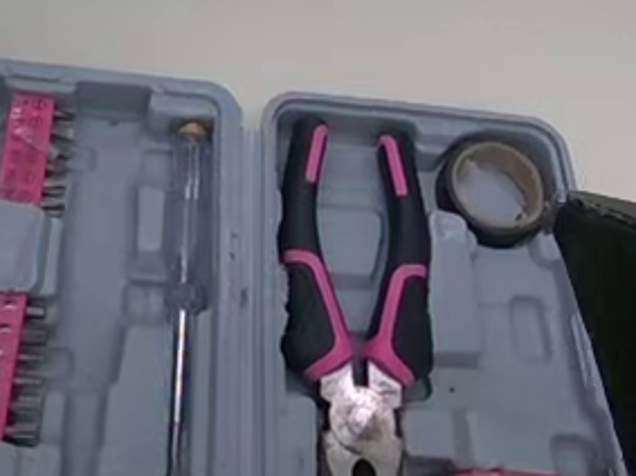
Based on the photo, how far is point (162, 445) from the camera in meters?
0.266

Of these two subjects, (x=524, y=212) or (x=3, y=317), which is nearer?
(x=3, y=317)

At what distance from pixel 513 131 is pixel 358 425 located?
13.4cm

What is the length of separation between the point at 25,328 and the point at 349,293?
0.361 feet

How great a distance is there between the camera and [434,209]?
0.342 metres

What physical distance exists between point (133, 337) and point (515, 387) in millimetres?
129

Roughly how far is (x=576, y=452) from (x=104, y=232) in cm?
17.1

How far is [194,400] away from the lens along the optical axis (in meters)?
0.274

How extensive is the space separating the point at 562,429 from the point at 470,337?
4.1 cm

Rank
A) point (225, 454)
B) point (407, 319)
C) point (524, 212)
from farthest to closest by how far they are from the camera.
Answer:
1. point (524, 212)
2. point (407, 319)
3. point (225, 454)

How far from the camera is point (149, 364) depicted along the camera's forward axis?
27.6 cm

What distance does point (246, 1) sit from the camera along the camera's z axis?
14.50 inches

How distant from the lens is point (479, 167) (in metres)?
0.350

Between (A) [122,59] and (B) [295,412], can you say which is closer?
(B) [295,412]

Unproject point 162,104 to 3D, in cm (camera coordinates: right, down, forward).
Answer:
(-5.7, -4.9, 31.5)

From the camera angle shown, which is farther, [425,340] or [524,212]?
[524,212]

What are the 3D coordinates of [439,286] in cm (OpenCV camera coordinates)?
(4.1, 1.6, 31.6)

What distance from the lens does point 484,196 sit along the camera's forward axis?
0.344m

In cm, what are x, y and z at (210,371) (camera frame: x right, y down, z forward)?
(-3.4, 4.2, 27.9)

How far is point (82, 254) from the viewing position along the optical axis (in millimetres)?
292

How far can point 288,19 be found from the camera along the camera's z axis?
369 millimetres

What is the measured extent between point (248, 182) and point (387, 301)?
0.062 m

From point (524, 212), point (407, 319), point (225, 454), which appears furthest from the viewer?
point (524, 212)
